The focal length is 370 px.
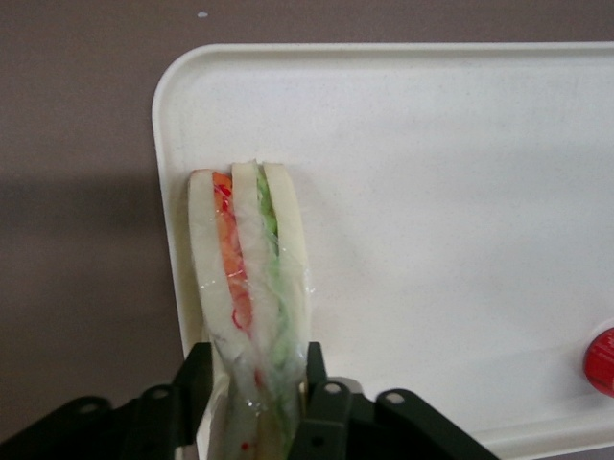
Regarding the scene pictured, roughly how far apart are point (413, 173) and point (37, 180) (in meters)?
0.200

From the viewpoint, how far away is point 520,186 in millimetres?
227

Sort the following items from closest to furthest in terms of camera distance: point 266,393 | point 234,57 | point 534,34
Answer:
point 266,393 → point 234,57 → point 534,34

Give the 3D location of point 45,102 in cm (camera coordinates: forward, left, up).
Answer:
(18.1, 12.9, 6.5)

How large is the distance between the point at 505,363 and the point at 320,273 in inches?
5.83

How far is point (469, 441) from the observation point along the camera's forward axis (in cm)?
9.3

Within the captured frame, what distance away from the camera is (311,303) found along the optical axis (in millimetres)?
223

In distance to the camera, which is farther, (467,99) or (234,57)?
(467,99)

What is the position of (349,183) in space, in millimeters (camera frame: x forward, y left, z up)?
(211, -22, 29)

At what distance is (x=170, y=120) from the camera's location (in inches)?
7.40

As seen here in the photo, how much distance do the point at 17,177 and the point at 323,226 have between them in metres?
0.159

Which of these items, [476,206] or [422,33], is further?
[476,206]

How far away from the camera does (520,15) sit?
20.5 cm

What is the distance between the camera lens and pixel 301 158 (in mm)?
204

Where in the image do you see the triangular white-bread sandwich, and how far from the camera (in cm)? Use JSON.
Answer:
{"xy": [251, 315], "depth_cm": 14.3}

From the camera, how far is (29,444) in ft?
0.300

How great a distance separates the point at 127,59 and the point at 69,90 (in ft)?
0.104

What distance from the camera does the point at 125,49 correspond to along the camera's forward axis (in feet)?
0.594
